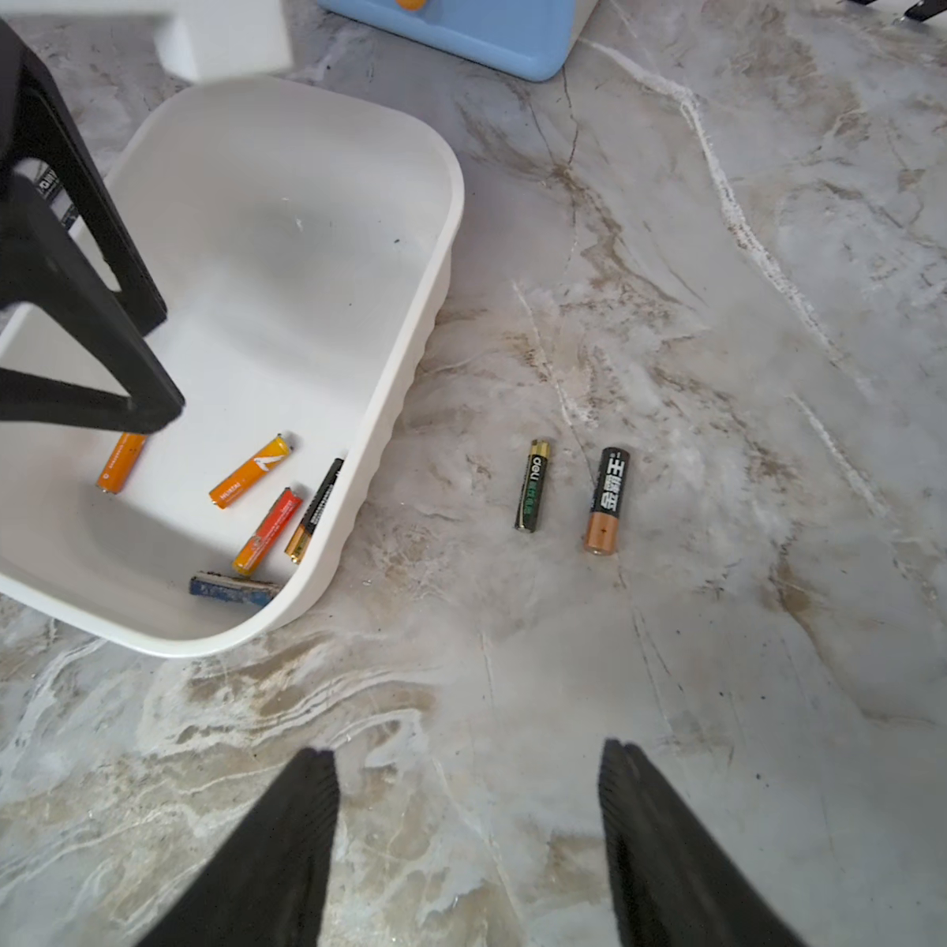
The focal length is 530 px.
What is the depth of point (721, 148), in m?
0.328
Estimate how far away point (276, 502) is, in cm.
25.6
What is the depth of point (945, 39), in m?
0.350
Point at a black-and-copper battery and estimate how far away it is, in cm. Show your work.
Position in the image: (600, 544)
Edge pixels: (598, 554), (614, 447)
Span in the image = √((614 - 598)² + (554 - 447)²) = 108 px
Real span ≈ 4.9 cm
Distance = focal length × real span / span in the image = 530 × 4.9 / 108 = 24.0 cm
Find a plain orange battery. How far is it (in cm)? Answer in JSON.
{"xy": [126, 451], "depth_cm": 26.7}
